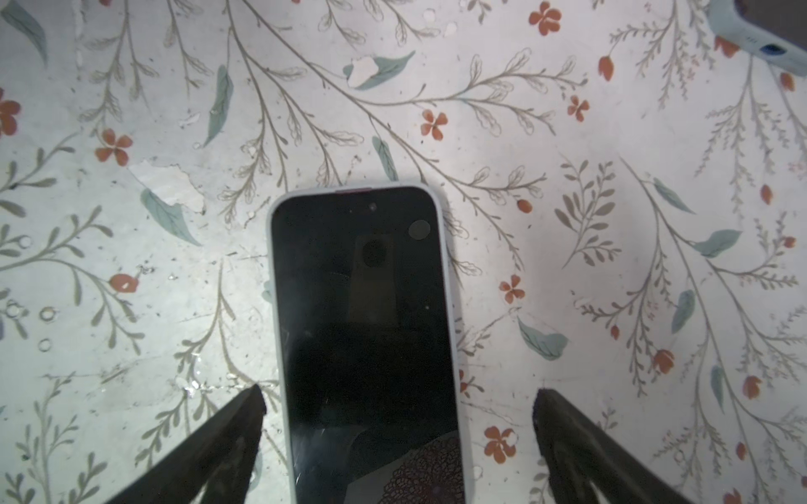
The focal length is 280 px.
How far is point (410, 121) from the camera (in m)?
0.135
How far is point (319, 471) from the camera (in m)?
0.122
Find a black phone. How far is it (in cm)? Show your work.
Pixel: (367, 326)
Endpoints: (352, 188), (379, 468)
Apparent size = √((379 − 352)² + (468 − 188)²) = 281 px
Real size ≈ 11.6 cm
Depth = focal length × real size ÷ apparent size = 280 × 11.6 ÷ 281 = 11.6 cm
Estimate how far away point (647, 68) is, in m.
0.149
